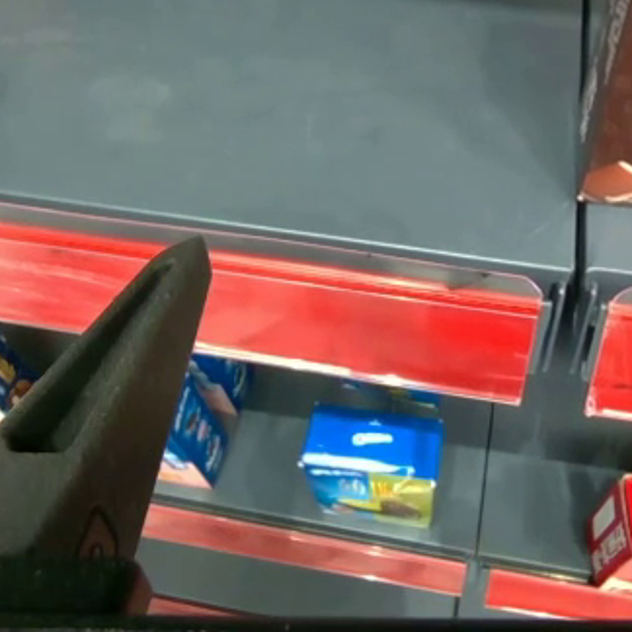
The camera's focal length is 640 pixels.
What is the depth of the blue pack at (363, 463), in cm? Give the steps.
Actual span ≈ 9.8 cm
Opposite edges: (302, 455), (437, 473)
Span in the image = √((437 − 302)² + (473 − 455)²) = 136 px
Distance = focal length × actual span ÷ span in the image = 640 × 9.8 ÷ 136 = 46.1 cm
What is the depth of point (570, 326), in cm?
21.4
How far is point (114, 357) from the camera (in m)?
0.090
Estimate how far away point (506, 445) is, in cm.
58.3
